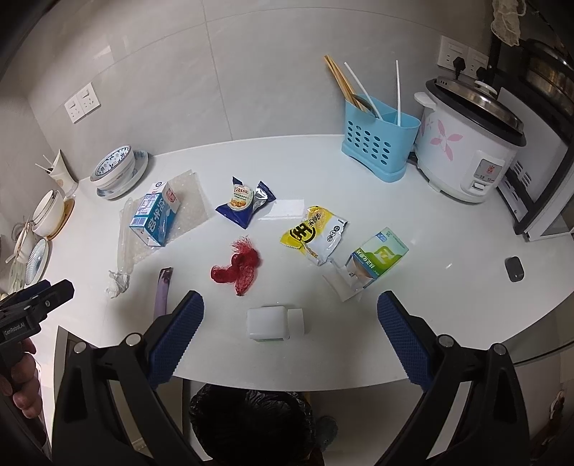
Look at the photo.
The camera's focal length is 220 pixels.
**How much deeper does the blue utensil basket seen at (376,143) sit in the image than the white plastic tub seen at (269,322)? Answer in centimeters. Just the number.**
13.9

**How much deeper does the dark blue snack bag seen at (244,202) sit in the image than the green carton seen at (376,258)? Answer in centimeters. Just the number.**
9.1

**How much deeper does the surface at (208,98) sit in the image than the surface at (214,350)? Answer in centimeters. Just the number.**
17.3

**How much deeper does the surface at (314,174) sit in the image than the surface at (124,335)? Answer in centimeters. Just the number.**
18.1

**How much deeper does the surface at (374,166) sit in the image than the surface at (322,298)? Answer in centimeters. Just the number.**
12.5

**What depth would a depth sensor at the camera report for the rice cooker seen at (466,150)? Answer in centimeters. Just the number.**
28.2

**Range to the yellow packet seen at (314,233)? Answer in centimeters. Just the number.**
34.6

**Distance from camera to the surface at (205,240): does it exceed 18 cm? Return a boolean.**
True

